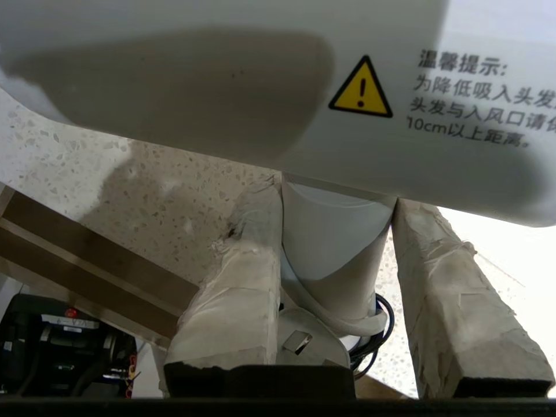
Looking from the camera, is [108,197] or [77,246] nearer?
[108,197]

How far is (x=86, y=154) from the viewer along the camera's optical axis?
25.4 cm

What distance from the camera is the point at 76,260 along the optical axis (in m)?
0.738

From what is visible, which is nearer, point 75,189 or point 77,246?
point 75,189

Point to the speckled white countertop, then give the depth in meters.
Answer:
(124, 174), 0.258 meters

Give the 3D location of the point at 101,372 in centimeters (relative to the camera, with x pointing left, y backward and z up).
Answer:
(41.3, -91.5, -38.6)

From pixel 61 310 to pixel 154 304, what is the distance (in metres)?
0.276

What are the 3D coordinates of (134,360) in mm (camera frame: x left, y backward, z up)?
(347, -941, -370)

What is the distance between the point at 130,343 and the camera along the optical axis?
0.938 m

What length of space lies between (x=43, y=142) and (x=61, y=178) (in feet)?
0.079

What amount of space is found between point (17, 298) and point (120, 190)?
764 mm

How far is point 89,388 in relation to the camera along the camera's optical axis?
2.953 feet

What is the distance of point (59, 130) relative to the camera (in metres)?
0.248

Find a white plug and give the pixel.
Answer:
(303, 341)

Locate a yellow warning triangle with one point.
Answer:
(361,88)

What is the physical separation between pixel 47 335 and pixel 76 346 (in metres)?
0.067

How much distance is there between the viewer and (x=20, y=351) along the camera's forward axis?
34.45 inches

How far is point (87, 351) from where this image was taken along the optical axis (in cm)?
90.8

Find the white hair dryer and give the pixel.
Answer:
(338, 104)

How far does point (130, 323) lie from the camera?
68.9cm
